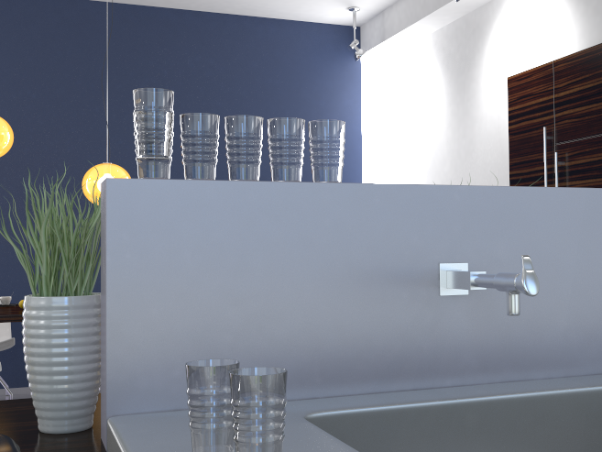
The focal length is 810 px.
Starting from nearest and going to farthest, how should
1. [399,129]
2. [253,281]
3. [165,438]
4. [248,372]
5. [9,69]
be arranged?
[248,372] → [165,438] → [253,281] → [9,69] → [399,129]

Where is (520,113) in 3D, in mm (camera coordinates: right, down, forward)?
(1663, -853, 6046)

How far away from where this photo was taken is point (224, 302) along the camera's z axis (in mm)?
1426

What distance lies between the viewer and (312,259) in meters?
1.48

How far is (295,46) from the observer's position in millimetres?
8231

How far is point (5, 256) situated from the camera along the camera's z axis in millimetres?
7333

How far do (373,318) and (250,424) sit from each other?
1.89ft

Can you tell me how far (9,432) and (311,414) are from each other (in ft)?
1.87

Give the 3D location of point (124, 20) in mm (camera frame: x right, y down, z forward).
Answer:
(-1648, -1920, 7713)

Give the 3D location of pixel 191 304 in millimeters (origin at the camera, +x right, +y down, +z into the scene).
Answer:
(-187, 135, 1407)

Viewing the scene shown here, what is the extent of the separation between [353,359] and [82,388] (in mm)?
489

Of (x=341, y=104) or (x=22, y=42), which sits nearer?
(x=22, y=42)

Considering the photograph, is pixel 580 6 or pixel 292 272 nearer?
pixel 292 272

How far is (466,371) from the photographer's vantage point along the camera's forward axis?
1.57 metres

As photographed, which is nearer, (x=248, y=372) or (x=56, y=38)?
(x=248, y=372)

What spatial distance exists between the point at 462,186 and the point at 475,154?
5386mm

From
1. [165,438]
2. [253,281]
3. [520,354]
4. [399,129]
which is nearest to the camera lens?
[165,438]

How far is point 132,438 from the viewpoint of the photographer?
1188 mm

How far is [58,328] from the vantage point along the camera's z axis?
146 cm

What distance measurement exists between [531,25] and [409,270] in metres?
4.99

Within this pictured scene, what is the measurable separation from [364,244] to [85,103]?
652 cm

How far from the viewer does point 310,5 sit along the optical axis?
7.74 meters

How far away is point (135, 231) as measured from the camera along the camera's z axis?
1382 mm
